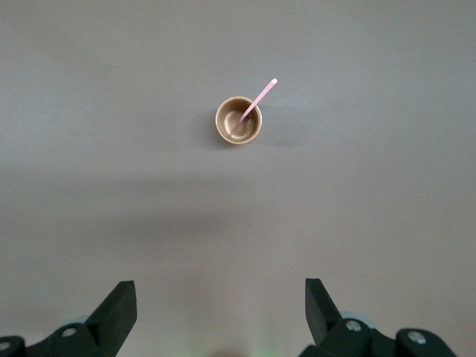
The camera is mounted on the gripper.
### How far ahead, along the approach direction, is the brown cup near (233, 107) from the gripper fingers?
Approx. 404 mm.

### How far left or right should I steer the arm to line up with the brown cup near (233, 107)?
Approximately 3 mm right.

